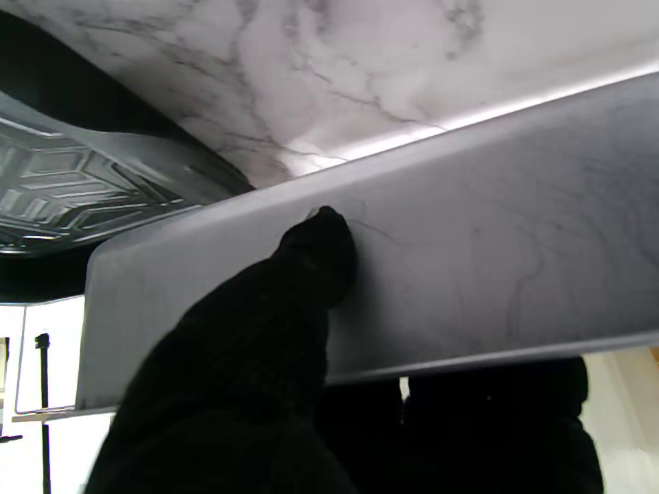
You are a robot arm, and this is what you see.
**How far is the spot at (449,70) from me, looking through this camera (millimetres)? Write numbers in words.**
Two hundred seventeen millimetres.

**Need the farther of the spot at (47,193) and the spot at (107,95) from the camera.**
The spot at (47,193).

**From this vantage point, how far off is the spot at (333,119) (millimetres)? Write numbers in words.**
Two hundred fifty-four millimetres.

